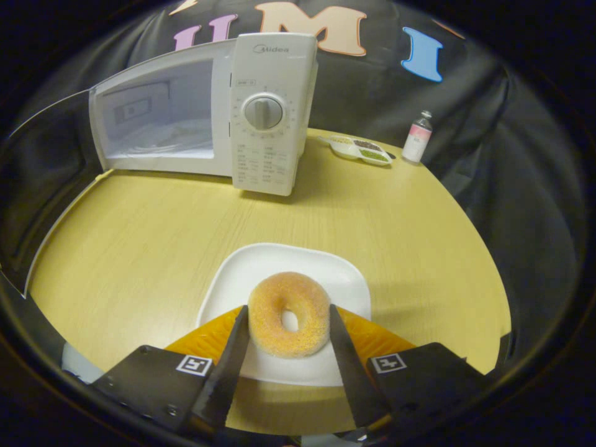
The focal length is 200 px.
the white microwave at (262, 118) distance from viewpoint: 6.8 inches
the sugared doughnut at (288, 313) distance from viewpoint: 5.4 inches
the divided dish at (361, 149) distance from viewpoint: 17.8 inches
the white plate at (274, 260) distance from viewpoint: 7.2 inches
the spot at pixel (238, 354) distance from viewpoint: 3.4 inches
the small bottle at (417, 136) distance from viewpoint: 16.6 inches
